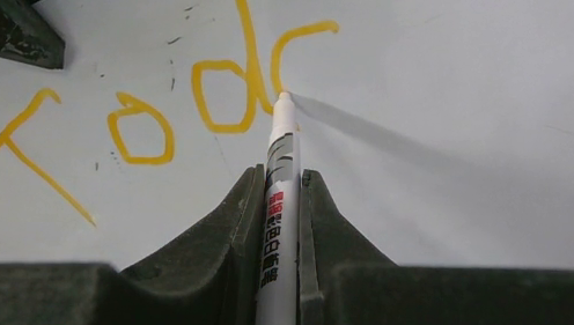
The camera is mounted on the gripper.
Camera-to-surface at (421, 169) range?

Somewhere near 19.9cm.

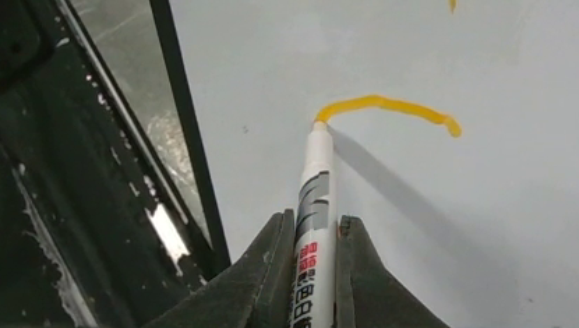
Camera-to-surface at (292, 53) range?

Somewhere near 17.4cm.

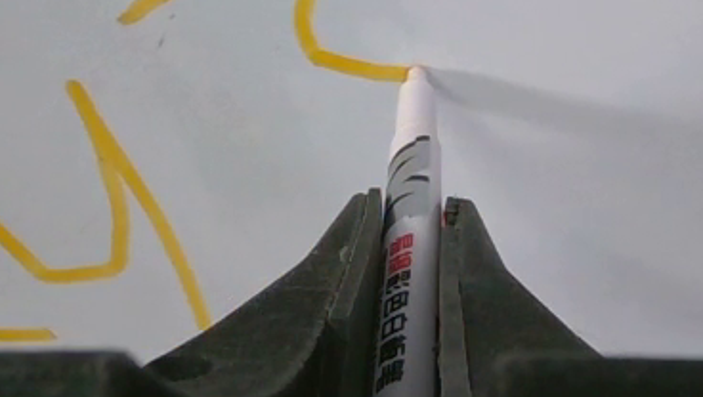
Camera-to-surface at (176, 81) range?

Somewhere near 17.7cm.

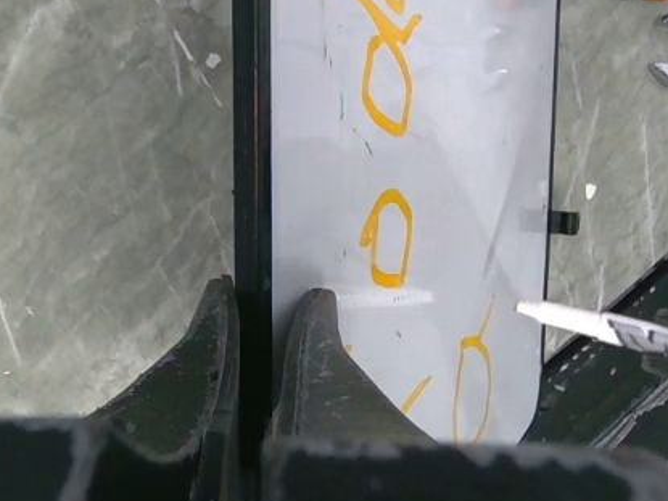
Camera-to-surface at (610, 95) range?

Somewhere near 42.5cm.

